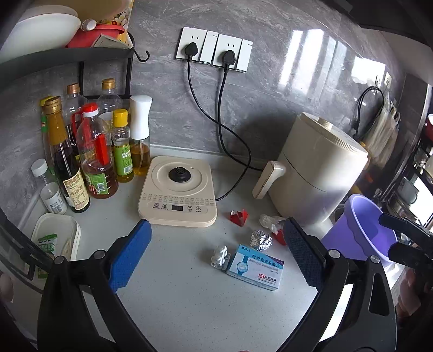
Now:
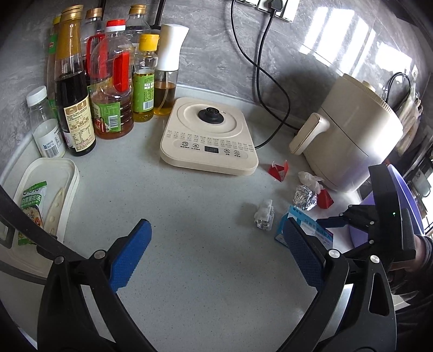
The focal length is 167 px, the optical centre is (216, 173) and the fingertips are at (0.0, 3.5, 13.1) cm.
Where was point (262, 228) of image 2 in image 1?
[218, 268]
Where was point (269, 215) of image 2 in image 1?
[222, 259]
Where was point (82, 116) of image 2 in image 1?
[77, 186]
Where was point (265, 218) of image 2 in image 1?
[218, 262]
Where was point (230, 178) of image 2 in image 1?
[194, 229]
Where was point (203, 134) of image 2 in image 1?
[172, 193]
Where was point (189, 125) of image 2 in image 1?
[160, 186]
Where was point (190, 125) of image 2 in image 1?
[161, 186]
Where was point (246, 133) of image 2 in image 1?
[209, 187]
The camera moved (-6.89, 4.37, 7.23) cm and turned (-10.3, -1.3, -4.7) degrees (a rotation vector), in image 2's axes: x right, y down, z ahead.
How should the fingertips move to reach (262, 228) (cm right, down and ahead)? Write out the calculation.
Match in image 1: (218, 268)
Lens distortion: too large to triangulate
Estimated depth ~ 23.0 cm
Right of the camera ~ 6.8 cm
Down from the camera ~ 8.0 cm
Offset = (right, down, depth) - fingertips = (6.8, 8.0, 23.0) - (0.0, 3.5, 13.1) = (6.8, 4.5, 9.9) cm
Would the fingertips close on that exact spot? no
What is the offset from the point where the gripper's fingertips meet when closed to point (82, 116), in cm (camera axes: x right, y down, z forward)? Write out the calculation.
Match in image 1: (77, 186)
Lens distortion: too large to triangulate
Estimated depth ~ 18.3 cm
Right of the camera ~ -20.4 cm
Down from the camera ~ -8.7 cm
Offset = (right, down, depth) - fingertips = (-20.4, -8.7, 18.3) - (0.0, 3.5, 13.1) = (-20.4, -12.2, 5.2) cm
Would the fingertips close on that exact spot? no
